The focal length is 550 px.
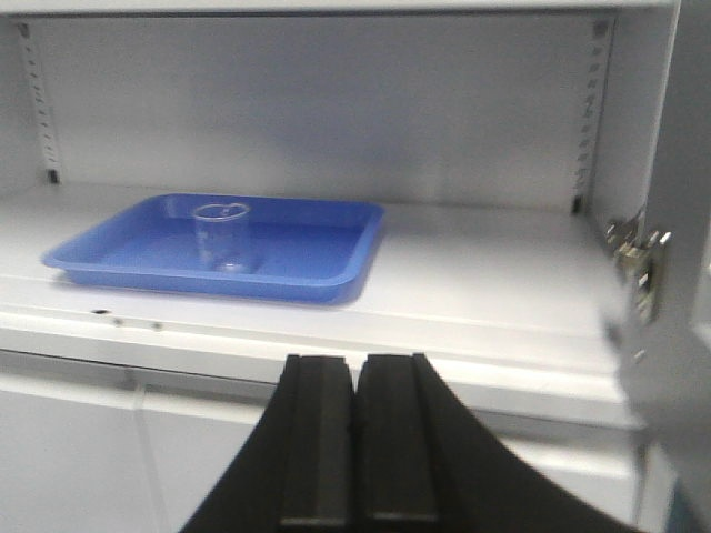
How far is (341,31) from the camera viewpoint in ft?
2.586

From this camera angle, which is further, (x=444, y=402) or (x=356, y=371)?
(x=356, y=371)

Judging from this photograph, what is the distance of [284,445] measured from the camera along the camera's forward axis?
3.32 inches

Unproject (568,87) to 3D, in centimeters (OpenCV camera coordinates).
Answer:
(29.3, -21.9, 75.5)

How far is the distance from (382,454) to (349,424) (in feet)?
0.033

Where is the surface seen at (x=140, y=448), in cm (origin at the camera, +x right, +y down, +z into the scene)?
(-20.0, 18.9, 52.0)

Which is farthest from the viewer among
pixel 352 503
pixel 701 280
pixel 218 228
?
pixel 218 228

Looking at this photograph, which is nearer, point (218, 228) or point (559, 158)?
point (218, 228)

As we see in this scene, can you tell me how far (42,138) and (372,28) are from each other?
23.59 inches

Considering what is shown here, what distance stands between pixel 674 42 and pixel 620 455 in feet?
0.990

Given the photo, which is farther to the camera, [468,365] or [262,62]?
[262,62]

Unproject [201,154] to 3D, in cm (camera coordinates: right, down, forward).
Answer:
(-24.9, -15.2, 90.3)

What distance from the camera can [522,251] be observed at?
0.641m

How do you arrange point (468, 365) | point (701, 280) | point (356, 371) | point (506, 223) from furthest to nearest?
point (506, 223) → point (468, 365) → point (356, 371) → point (701, 280)

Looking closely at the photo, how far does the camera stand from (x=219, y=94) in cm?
86.1

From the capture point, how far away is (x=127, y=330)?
1.622 feet

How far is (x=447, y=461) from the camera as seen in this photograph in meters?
0.076

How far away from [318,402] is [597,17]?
0.758 metres

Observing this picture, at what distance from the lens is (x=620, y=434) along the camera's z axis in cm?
42.2

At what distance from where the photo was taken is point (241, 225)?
594 mm

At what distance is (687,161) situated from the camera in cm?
32.6

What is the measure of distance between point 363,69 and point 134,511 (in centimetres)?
62.5
